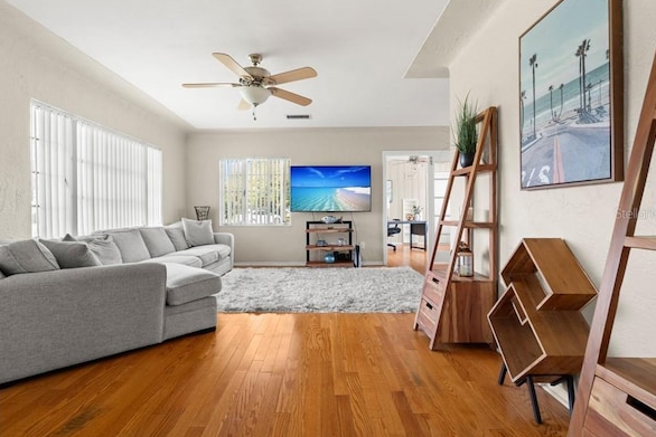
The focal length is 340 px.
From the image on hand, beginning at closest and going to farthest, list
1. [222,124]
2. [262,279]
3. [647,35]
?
[647,35] → [262,279] → [222,124]

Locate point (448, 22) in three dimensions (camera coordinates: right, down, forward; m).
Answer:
(0.91, -1.49, 2.60)

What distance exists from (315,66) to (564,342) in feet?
9.90

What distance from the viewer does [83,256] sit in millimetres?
2382

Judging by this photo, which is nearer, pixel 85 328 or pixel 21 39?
pixel 85 328

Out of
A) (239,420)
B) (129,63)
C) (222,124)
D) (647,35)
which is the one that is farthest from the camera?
(222,124)

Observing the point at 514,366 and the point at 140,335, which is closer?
the point at 514,366

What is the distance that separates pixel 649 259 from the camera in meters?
1.34

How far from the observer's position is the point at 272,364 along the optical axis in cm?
227

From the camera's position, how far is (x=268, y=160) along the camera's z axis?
6364 millimetres

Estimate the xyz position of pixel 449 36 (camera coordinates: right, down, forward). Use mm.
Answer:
(994, -1499, 2804)

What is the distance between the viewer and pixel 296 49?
3.01 metres

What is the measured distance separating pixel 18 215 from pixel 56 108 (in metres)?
1.14

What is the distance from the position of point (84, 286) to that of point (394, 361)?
2118 millimetres

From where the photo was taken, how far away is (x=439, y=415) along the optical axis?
1.72m

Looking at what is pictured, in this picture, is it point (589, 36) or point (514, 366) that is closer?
point (589, 36)

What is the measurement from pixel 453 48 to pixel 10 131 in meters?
3.81

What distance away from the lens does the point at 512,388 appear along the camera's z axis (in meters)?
1.99

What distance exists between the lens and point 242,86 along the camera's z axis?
311 centimetres

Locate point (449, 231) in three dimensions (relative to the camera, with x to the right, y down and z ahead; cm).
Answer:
(312, 34, 888)

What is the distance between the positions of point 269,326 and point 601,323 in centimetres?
238

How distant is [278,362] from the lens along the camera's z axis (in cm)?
230

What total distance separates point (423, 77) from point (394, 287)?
2.49 meters
